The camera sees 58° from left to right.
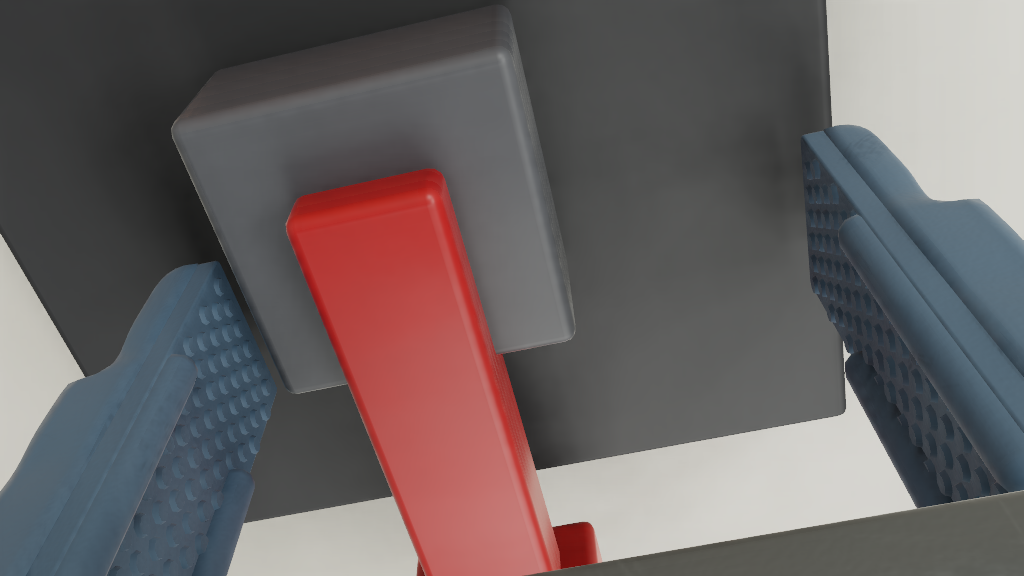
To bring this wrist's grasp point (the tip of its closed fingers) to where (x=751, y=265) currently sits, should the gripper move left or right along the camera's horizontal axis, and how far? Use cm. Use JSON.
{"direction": "right", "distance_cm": 4.2}

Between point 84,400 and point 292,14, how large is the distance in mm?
64

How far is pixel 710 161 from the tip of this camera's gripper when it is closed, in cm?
3.7

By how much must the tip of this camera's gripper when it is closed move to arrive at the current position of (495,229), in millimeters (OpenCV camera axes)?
(-3, -6, -21)

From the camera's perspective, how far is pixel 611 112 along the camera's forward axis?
15.0cm

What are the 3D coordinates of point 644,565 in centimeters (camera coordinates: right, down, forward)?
(0.9, 2.0, 6.6)

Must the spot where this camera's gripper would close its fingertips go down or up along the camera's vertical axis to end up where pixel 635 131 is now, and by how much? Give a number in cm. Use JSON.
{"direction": "up", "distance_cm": 2.3}

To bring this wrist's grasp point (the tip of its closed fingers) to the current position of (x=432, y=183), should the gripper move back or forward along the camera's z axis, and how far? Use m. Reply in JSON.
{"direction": "back", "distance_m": 0.030}

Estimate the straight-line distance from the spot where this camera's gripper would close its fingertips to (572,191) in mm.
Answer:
17

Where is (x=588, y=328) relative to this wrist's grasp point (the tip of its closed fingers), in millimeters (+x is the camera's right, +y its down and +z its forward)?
(13, 10, 18)

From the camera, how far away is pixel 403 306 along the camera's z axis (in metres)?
0.13

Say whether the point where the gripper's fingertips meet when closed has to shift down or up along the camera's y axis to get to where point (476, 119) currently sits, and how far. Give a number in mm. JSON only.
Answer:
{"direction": "up", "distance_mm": 20}

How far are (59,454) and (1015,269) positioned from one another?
0.11 m

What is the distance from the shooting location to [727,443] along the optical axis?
0.699 ft

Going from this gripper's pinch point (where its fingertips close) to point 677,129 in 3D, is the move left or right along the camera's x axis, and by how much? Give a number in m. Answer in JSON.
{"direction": "right", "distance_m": 0.026}

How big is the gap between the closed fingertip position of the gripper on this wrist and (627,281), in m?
0.02

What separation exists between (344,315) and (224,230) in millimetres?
21

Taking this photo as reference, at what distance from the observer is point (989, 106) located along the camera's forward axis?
171mm

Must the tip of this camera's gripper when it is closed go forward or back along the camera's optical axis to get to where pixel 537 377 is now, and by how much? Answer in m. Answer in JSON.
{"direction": "forward", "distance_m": 0.024}

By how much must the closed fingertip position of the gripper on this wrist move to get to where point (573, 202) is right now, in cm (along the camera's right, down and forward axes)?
(0.9, -1.2, 0.5)
